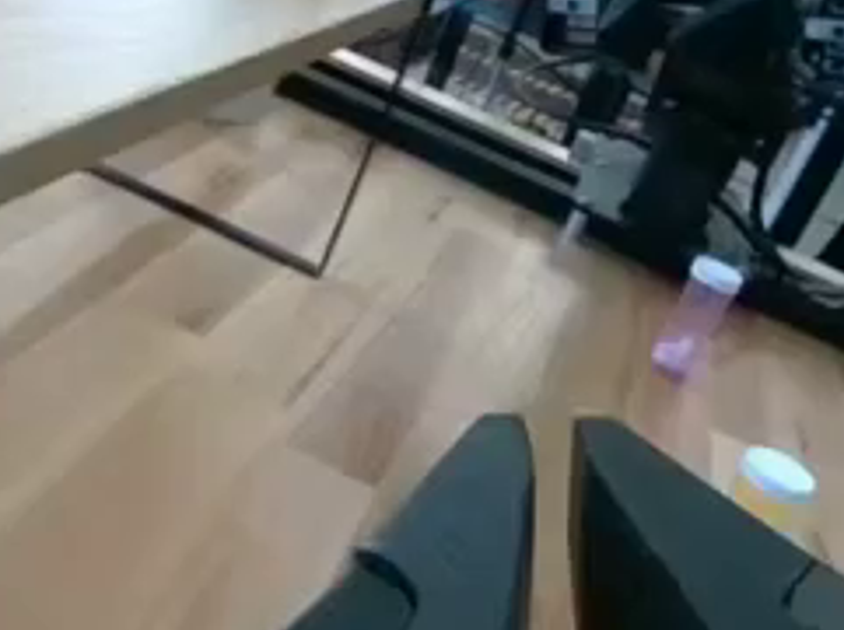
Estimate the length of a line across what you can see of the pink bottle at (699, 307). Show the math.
Actual span ≈ 6.4 cm
Opposite edges: (668, 371), (721, 264)
Apparent span = √((721 - 668)² + (371 - 264)²) = 119 px
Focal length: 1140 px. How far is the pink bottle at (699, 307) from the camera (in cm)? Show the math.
Distance = focal length · actual span / apparent span = 1140 · 6.4 / 119 = 61.3 cm
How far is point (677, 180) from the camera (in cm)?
75.0
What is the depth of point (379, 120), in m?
0.766
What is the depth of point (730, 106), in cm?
72.0
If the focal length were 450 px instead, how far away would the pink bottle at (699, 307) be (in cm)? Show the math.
Distance = focal length · actual span / apparent span = 450 · 6.4 / 119 = 24.2 cm
